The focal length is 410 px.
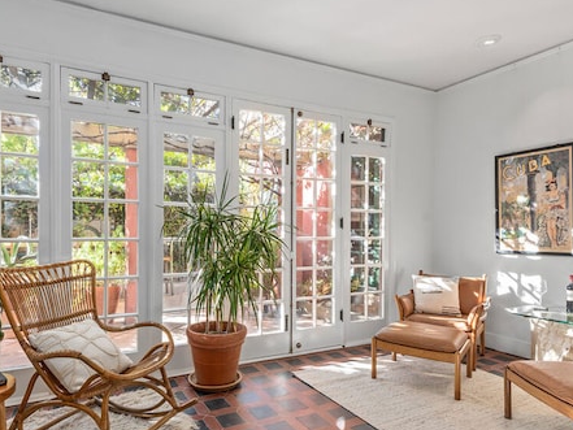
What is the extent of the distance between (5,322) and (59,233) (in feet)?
2.59

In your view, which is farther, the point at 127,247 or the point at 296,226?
the point at 296,226

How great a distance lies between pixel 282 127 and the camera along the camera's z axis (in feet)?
13.4

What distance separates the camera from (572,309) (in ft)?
11.3

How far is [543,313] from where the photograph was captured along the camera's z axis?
11.1 feet

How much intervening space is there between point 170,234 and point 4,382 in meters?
1.79

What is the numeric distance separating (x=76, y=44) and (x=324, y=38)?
6.81 feet

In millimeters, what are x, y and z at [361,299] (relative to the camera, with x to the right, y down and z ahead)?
(815, 937, 4558)

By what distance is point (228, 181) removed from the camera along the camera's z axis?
12.1 feet

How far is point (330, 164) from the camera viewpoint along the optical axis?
4.39 metres

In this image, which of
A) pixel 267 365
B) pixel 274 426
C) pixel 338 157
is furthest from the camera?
pixel 338 157

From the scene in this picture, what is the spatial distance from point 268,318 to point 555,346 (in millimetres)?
2410

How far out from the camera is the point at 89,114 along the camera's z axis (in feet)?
10.2

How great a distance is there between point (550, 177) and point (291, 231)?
2438 millimetres

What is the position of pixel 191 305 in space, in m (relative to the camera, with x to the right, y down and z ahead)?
(-0.84, 0.80, 3.48)

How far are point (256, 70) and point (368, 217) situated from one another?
1960 mm

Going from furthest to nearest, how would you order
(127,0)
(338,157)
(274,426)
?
1. (338,157)
2. (127,0)
3. (274,426)

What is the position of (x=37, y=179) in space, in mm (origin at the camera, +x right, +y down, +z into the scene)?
(-1856, -262, 2888)

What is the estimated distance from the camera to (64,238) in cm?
294

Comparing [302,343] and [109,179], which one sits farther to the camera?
[302,343]

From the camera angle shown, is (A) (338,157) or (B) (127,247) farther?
(A) (338,157)

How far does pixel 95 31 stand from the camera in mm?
3138

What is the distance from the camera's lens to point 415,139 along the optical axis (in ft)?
16.5
